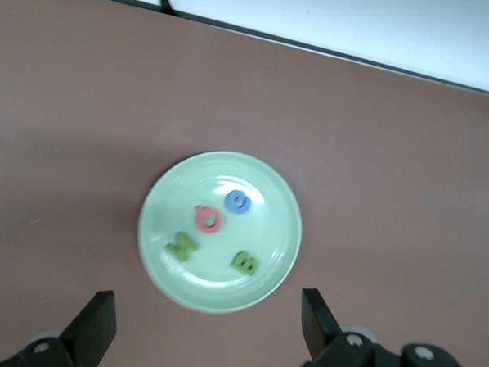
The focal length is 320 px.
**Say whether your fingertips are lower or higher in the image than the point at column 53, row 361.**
Higher.

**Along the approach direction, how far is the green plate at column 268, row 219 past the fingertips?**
About 10 inches.

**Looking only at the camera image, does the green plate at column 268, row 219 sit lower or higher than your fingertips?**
Higher.

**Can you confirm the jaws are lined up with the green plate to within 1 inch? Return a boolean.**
False

